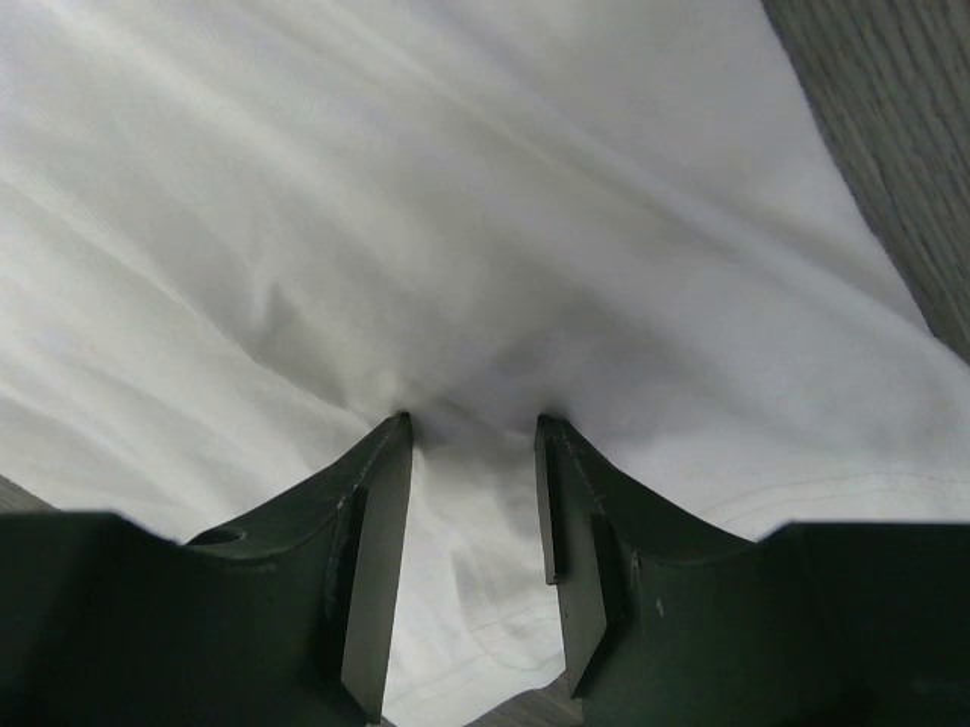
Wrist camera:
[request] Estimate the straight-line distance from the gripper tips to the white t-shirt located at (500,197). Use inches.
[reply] 2.4
